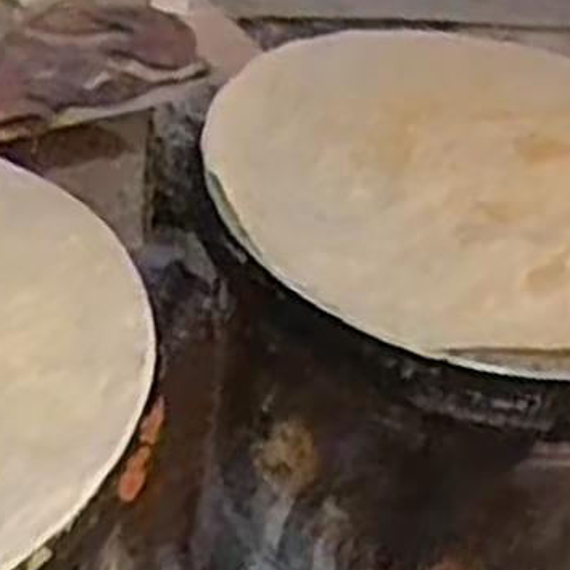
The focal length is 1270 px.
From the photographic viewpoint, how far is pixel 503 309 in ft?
2.43

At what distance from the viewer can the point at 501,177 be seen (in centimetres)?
83.1

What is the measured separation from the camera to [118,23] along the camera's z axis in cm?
105.9

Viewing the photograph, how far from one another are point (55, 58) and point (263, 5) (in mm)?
388

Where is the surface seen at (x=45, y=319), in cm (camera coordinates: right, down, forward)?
(-12.5, 1.8, 67.0)

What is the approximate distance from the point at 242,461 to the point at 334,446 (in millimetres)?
111

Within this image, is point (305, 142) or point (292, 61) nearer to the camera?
point (305, 142)

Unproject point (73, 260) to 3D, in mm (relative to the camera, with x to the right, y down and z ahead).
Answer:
(-117, -14, 705)

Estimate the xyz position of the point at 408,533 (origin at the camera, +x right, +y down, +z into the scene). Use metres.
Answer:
(0.078, 0.156, 0.823)

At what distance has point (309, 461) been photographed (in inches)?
33.09

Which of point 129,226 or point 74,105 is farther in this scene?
point 129,226

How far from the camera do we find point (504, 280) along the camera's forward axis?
75.6cm

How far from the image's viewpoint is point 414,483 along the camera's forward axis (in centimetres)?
79.4

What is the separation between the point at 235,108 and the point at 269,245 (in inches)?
4.49

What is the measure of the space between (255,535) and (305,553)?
0.163 feet

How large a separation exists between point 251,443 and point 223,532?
124 mm

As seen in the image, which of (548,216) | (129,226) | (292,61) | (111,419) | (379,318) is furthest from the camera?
(129,226)

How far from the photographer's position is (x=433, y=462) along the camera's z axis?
778 millimetres

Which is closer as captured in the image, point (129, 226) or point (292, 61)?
point (292, 61)

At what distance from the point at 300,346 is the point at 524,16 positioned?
2.413ft

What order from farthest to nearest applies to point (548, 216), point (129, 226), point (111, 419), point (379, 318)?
point (129, 226) > point (548, 216) > point (379, 318) > point (111, 419)

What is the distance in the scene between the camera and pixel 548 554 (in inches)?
32.62

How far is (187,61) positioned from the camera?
3.377 feet
